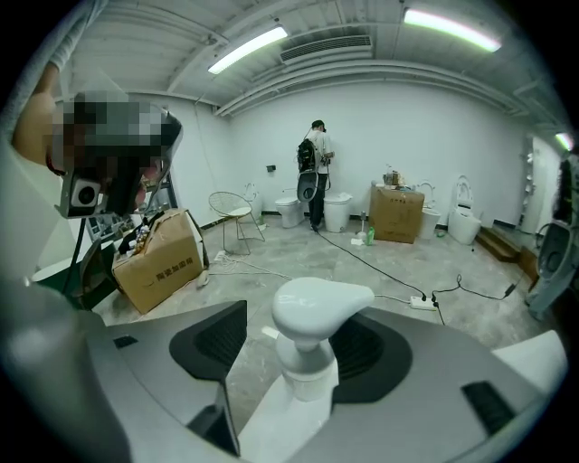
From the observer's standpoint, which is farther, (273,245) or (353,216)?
(353,216)

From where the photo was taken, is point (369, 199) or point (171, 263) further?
point (369, 199)

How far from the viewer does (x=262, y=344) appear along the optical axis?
2.089 feet

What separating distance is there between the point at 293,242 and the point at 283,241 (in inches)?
5.50

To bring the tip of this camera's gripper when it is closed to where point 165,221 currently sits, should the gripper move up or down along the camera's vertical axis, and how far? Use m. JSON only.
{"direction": "up", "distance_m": 0.160}

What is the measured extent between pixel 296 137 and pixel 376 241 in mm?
2202

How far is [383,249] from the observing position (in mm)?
1387

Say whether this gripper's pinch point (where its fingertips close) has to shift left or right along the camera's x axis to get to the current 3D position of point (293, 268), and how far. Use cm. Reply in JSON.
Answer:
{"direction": "right", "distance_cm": 7.4}

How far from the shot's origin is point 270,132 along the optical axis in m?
2.343

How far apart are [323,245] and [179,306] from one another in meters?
1.564

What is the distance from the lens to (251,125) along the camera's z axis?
7.946ft

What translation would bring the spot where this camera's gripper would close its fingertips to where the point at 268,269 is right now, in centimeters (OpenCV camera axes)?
(-16.7, 28.9, 116.5)

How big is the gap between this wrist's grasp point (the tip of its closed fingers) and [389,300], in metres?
1.089

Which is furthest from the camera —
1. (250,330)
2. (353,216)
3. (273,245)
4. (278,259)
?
(353,216)

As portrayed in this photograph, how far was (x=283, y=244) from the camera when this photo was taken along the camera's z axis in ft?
5.639

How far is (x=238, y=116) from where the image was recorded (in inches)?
96.21

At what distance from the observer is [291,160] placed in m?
2.410

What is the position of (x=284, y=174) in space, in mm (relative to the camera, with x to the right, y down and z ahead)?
(-40, -1178, 2592)

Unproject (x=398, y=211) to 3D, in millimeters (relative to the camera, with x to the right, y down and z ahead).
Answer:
(1322, -271, 1339)

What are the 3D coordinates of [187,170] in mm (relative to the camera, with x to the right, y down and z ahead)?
(-1817, -1174, 2063)

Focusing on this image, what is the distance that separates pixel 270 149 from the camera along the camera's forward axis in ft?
8.190

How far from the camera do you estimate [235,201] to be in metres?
3.187

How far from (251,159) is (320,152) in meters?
1.733

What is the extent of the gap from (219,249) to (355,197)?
2.297 m

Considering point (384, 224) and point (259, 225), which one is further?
point (259, 225)

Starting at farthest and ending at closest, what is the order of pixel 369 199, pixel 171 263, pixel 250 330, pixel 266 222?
pixel 266 222 > pixel 369 199 > pixel 171 263 > pixel 250 330

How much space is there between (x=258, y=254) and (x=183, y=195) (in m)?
1.873
